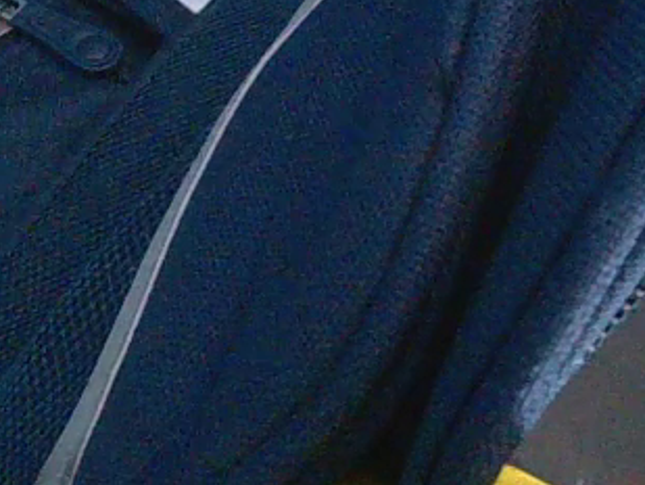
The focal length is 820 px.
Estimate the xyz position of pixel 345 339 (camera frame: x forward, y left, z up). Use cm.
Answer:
(7.7, -0.2, -0.9)

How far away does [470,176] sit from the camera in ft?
0.23

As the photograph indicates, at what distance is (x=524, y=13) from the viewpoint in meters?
0.07

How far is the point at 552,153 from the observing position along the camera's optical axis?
0.07m

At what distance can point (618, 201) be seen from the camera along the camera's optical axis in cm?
6.2

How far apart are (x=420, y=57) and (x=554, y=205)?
0.79 inches

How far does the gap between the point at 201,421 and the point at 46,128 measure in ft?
0.45

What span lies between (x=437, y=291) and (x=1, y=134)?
0.16 metres

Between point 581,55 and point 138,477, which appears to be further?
point 138,477

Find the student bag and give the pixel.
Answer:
(259, 195)

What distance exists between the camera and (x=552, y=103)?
7.2cm

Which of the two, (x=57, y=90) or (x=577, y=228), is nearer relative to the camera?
(x=577, y=228)

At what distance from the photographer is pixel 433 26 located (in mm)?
75

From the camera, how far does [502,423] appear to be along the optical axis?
0.07 m

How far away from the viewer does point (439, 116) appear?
2.89 inches

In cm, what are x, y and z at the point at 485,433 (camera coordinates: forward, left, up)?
(6.6, -1.3, -1.6)

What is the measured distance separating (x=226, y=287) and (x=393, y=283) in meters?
0.03

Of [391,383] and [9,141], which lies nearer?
[391,383]
